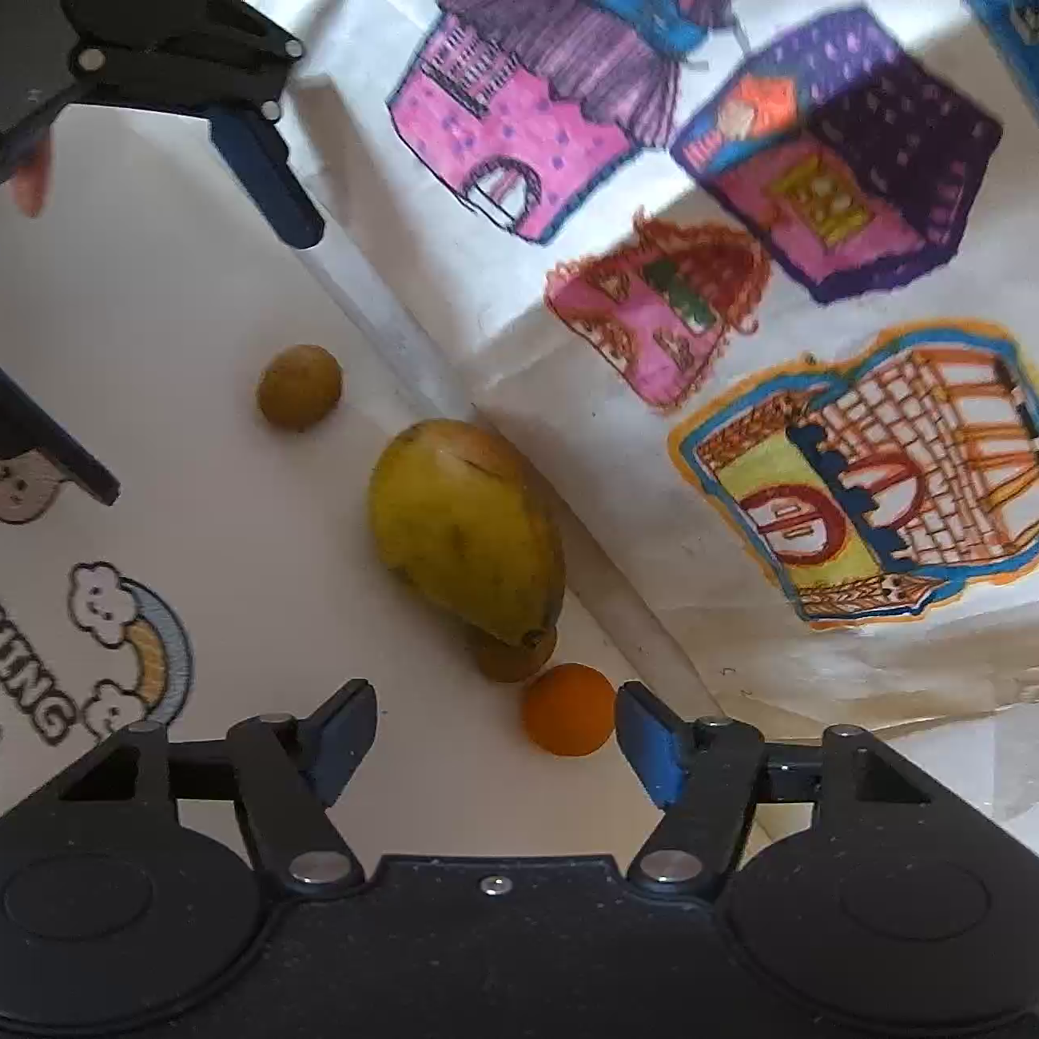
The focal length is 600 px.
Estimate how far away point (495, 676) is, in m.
0.199
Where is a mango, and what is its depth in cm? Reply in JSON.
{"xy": [463, 532], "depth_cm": 16.1}
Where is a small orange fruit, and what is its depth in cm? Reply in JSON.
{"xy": [567, 708], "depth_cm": 19.6}
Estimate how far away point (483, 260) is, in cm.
15.6
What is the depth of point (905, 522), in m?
0.131
